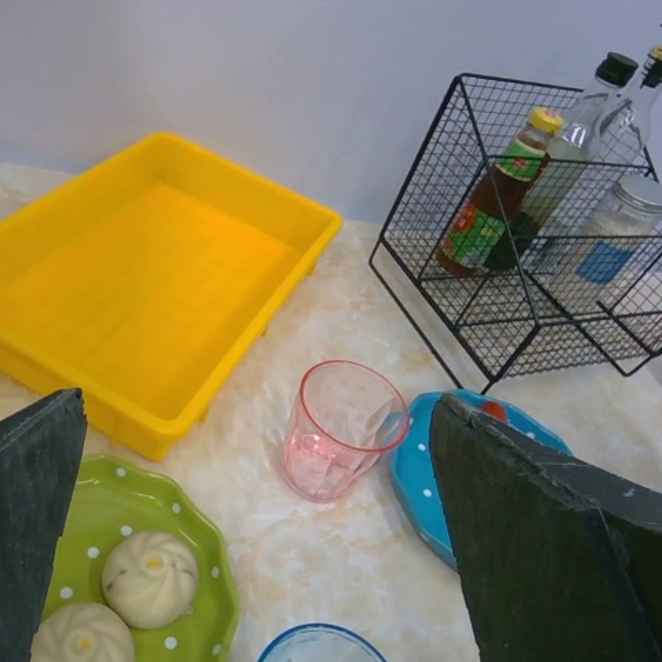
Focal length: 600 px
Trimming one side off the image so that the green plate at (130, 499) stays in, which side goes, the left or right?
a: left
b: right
b

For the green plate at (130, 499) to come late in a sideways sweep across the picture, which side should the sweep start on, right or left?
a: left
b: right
b

